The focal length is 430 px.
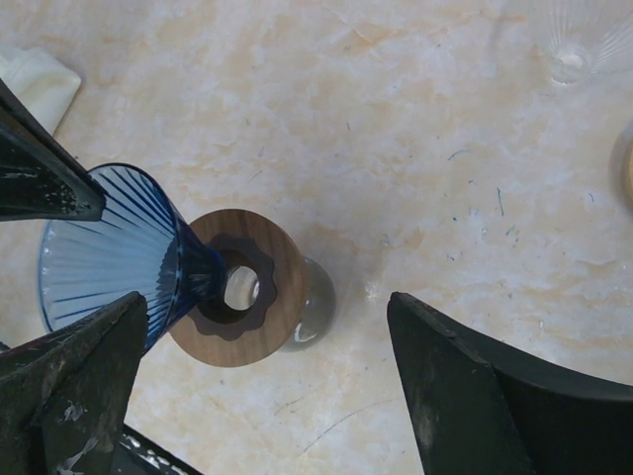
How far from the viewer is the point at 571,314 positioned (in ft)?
1.14

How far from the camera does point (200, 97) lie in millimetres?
467

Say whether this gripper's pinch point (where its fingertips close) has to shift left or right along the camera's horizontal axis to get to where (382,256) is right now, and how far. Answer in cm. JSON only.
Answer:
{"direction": "right", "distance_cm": 7.4}

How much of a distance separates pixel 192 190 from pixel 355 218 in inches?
7.01

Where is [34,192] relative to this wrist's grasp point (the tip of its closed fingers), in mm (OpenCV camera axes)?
(-115, -42, 40)

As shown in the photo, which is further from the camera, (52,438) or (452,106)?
(452,106)

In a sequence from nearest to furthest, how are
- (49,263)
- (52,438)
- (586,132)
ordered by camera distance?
1. (52,438)
2. (49,263)
3. (586,132)

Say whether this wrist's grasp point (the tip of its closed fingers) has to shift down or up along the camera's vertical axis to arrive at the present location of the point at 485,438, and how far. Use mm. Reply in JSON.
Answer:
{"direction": "down", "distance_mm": 18}

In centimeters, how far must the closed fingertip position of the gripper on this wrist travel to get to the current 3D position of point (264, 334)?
11.4

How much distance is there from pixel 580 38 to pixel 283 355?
1.243 ft

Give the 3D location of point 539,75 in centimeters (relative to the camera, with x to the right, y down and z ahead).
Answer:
(19.1, -13.9, 38.4)

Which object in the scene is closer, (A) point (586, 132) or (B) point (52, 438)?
(B) point (52, 438)

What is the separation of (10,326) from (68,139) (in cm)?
23.8

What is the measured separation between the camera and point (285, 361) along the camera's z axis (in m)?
0.40

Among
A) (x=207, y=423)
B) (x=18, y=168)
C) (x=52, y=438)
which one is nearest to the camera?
(x=52, y=438)

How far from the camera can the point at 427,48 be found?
41.3 cm

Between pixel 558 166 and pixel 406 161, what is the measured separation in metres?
0.12

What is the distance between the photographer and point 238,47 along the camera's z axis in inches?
18.35

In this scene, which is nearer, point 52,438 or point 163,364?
point 52,438

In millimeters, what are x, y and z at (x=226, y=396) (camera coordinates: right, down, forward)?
(-87, 152, 403)

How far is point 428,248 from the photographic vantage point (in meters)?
0.38

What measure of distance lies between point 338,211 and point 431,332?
0.981ft

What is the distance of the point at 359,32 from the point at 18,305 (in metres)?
0.49

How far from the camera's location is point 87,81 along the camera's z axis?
1.681 feet

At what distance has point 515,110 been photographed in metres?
0.38

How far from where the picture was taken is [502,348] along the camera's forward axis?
0.323ft

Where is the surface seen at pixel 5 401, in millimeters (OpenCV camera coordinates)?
(-51, 27, 65)
